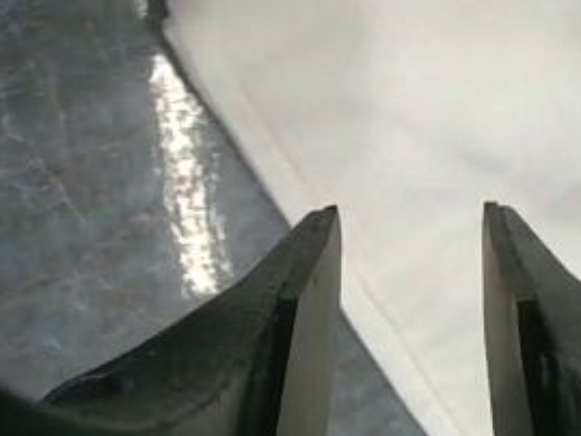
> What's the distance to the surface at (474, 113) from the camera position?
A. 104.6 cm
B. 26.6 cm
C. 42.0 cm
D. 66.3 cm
B
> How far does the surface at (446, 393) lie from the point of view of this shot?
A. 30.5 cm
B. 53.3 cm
A
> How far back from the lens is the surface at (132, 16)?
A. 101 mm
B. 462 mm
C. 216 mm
C
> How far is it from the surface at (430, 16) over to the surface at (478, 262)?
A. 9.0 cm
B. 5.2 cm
A
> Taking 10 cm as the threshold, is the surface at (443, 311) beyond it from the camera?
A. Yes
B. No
A
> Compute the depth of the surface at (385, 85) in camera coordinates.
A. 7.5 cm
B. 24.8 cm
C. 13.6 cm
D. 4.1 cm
B
